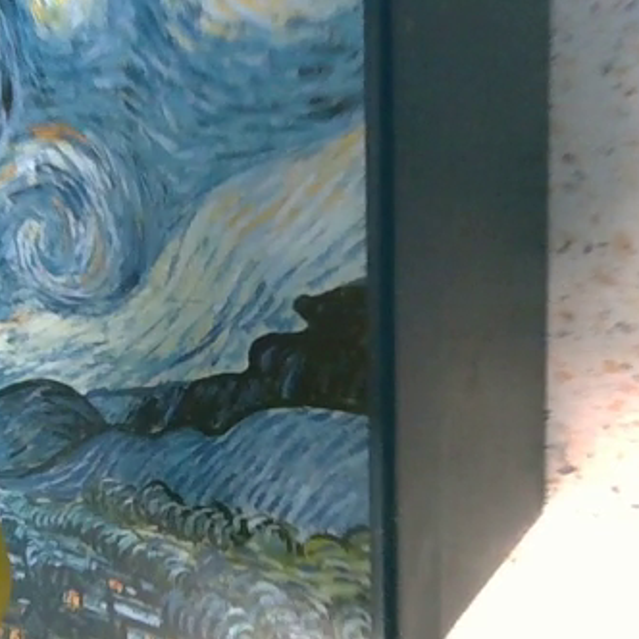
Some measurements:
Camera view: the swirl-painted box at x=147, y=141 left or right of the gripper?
left
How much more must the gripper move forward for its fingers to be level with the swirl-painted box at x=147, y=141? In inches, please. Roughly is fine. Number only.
1
